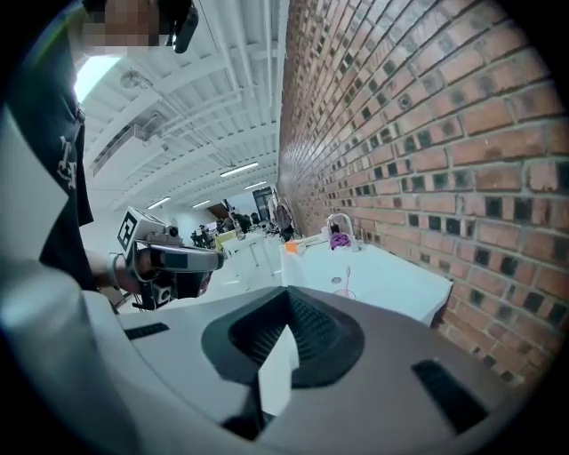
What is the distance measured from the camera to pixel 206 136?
7.399ft

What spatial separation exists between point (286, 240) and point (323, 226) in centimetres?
192.9

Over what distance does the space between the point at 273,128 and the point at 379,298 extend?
344.7cm

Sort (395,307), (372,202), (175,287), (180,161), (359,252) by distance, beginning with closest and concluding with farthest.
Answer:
(175,287) < (395,307) < (372,202) < (359,252) < (180,161)

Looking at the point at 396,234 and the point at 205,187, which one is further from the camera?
the point at 205,187

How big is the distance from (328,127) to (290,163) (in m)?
1.586

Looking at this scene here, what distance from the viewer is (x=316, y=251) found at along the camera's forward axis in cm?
94.8

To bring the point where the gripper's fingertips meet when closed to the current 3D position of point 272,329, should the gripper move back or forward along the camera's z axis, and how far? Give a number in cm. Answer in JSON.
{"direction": "back", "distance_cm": 1.8}

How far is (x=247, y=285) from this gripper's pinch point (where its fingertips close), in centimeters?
242.1

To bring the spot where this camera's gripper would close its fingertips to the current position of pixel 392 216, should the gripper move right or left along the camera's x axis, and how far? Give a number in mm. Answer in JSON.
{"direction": "right", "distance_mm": 434}

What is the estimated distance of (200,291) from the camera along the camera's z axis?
18.6cm

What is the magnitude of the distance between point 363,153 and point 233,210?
4954 millimetres

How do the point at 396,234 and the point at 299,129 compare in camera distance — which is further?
the point at 299,129

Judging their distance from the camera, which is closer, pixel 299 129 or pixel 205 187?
pixel 299 129

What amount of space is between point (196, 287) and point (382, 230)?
2.265ft

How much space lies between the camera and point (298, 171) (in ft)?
6.107

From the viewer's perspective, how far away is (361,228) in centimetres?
72.0

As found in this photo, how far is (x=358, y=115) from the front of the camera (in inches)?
16.93

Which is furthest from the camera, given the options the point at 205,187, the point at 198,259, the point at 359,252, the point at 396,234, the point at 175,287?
the point at 205,187

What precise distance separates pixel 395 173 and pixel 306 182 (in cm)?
129.6

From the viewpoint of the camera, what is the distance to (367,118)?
1.297 ft

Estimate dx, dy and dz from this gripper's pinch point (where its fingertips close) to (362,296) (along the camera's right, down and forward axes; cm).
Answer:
(28.0, 21.0, 30.3)

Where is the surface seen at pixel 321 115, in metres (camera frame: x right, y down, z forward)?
(0.224, -0.688, 0.709)

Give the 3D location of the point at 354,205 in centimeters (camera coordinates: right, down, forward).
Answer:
(39.6, -10.2, 73.1)

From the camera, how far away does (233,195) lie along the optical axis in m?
4.781

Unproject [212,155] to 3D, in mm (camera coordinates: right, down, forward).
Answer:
(-1954, -1817, 3083)

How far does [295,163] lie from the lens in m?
1.841
